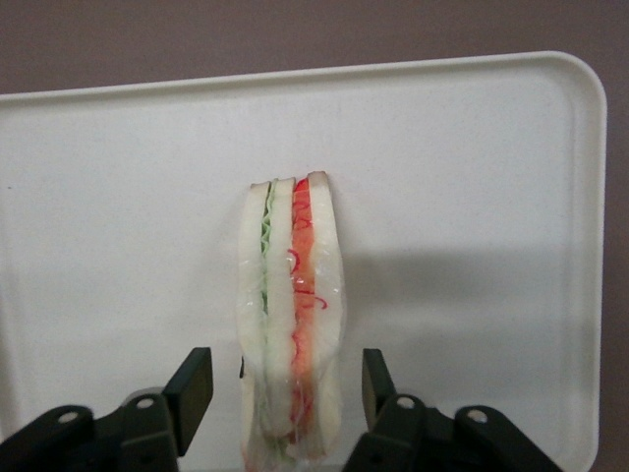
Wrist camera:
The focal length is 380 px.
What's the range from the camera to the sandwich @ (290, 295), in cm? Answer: Close to 17.3 cm.
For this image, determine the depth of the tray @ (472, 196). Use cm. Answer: Close to 22.7 cm.
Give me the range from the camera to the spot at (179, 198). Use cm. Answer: Its depth is about 23.2 cm.
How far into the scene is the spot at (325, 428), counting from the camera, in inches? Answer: Estimated at 5.6 in.
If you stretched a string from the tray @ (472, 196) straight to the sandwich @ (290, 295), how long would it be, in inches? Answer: Roughly 5.1 in.
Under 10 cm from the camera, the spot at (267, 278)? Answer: No
